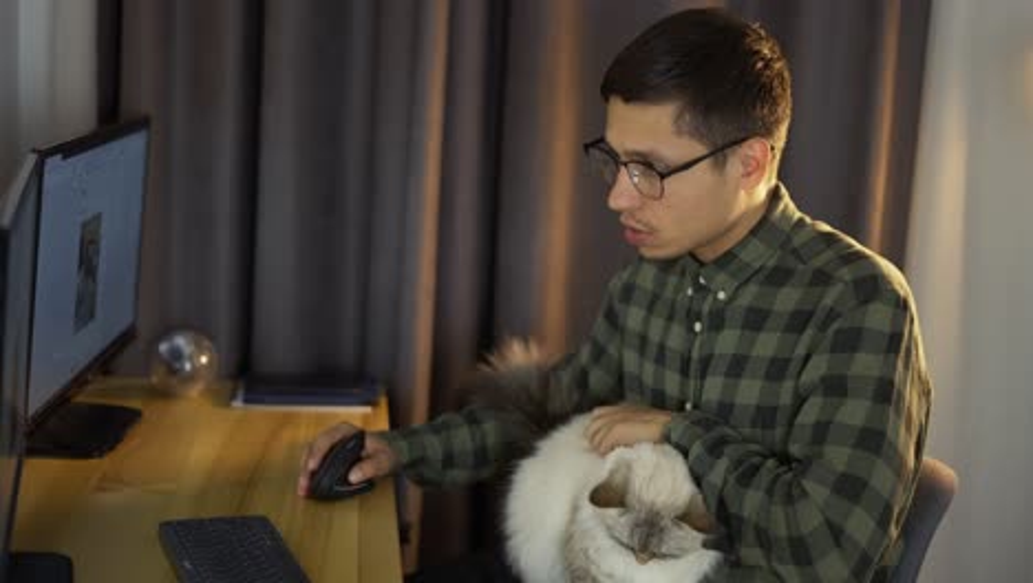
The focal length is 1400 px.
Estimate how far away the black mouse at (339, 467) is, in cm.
174.9
